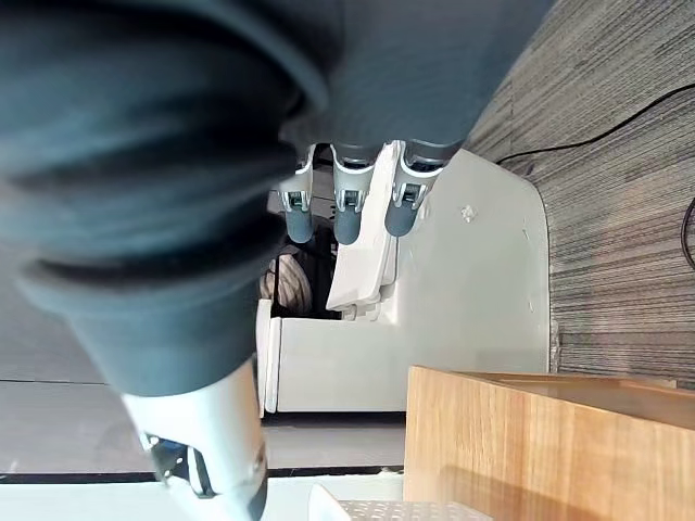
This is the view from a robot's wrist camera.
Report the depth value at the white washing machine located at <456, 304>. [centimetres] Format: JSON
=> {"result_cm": 64.6}
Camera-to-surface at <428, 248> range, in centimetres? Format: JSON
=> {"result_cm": 64.8}
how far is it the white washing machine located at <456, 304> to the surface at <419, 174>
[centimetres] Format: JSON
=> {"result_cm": 56.0}
